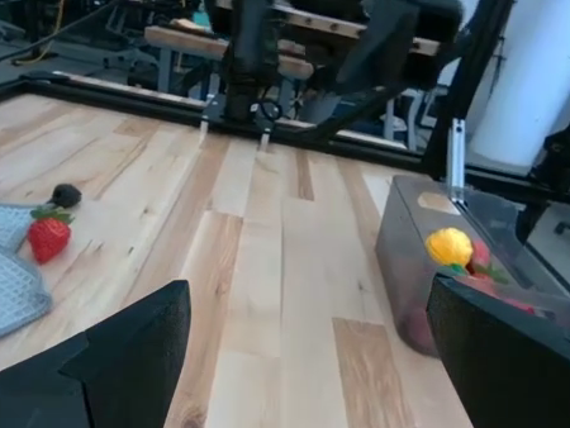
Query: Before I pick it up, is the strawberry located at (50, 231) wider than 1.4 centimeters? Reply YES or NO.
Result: YES
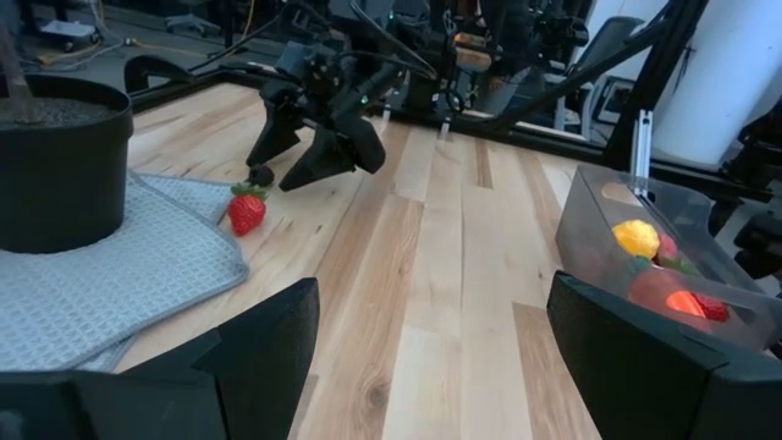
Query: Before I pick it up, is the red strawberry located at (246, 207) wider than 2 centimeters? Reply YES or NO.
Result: YES
